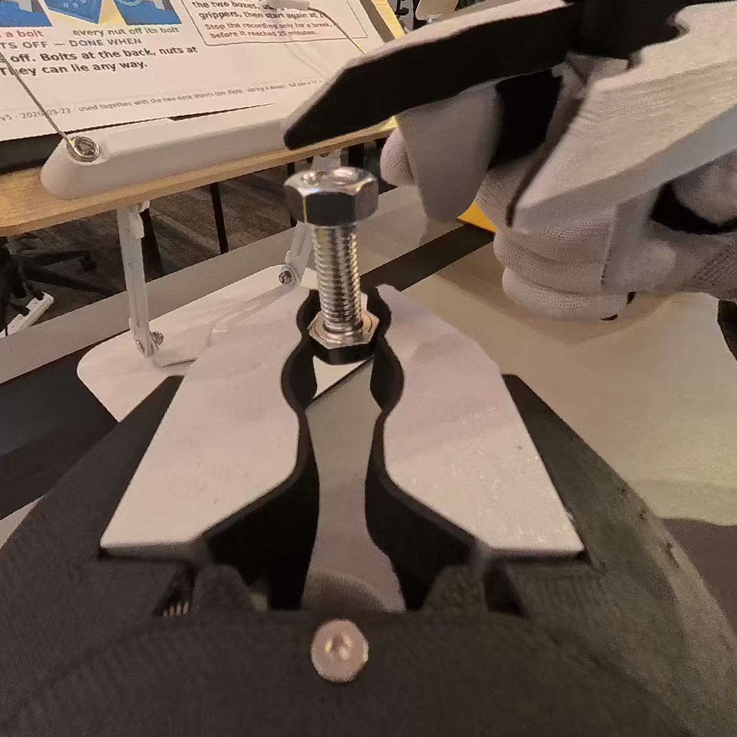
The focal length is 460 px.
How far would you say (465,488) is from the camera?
7.3 centimetres

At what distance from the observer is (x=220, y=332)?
356 mm

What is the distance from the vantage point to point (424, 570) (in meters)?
0.074

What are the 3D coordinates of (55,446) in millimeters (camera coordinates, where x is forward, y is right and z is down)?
(281, -198, 48)

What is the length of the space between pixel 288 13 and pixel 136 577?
326 mm

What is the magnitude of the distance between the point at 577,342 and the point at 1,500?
40.7 cm

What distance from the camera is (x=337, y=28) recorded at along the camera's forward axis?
287 millimetres

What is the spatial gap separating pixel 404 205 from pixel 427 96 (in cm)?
49.6

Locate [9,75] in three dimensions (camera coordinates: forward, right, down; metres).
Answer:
(0.174, -0.151, -0.123)

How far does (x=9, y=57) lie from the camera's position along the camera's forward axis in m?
0.176

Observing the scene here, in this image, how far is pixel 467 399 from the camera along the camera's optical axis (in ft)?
0.293

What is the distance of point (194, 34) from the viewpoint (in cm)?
22.7

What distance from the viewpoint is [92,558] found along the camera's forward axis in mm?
62

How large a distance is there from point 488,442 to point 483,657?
35 mm

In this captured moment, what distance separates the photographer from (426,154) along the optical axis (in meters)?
0.139

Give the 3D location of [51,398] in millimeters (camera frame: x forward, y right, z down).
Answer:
(311, -224, 20)

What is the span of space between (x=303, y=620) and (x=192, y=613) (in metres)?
0.014

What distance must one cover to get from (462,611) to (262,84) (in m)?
0.274
